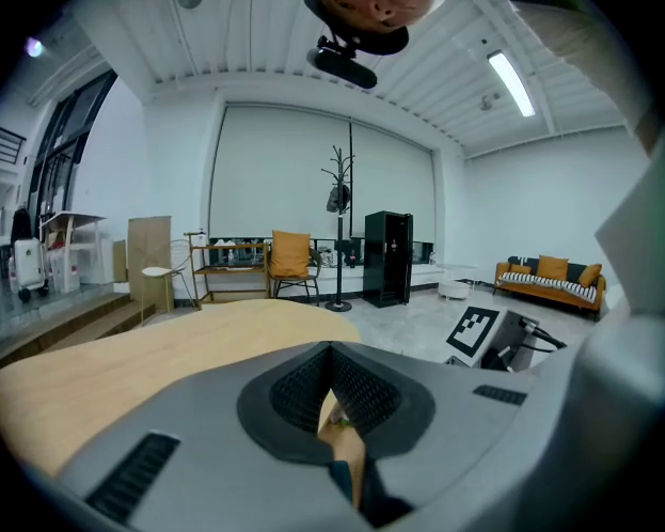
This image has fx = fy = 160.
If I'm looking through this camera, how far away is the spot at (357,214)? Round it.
208 centimetres

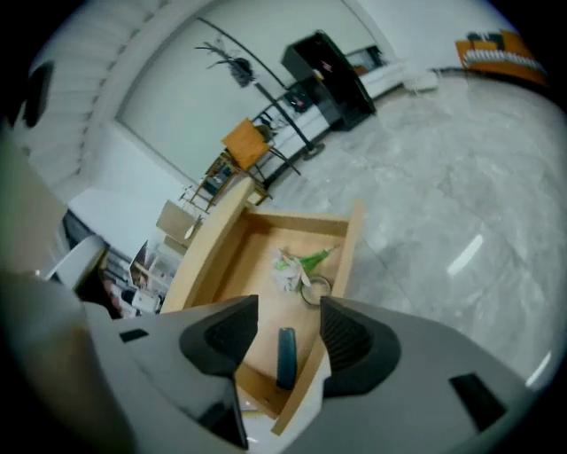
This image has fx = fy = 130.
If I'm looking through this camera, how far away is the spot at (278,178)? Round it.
164 centimetres

